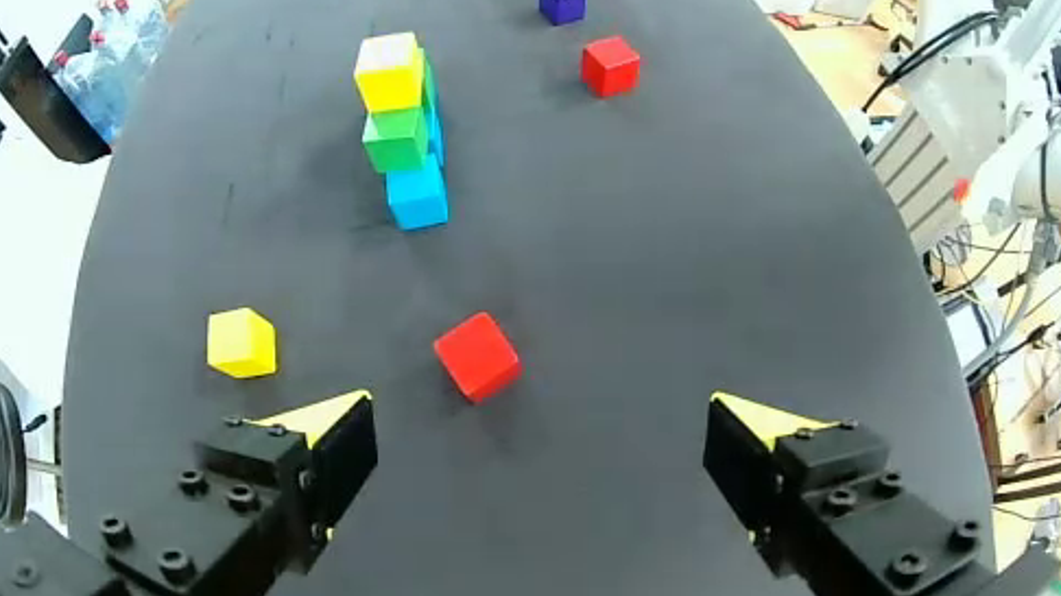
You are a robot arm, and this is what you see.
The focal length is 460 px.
Question: If you traced a finger across the picture starting from its left side, would it hit the red cube located at x=477, y=352 after the yellow cube located at x=239, y=332? Answer in JSON.
Answer: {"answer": "yes"}

Question: In this photo, which edge of the yellow cube located at x=239, y=332 faces toward the blue cube located at x=418, y=199: right or left? Answer in JSON.
Answer: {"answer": "right"}

Question: For a loop over y counting up from 0 in top-left-origin pixel coordinates, which is reached first, the blue cube located at x=418, y=199 or the red cube located at x=477, y=352? Answer in JSON.
Answer: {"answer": "the blue cube"}

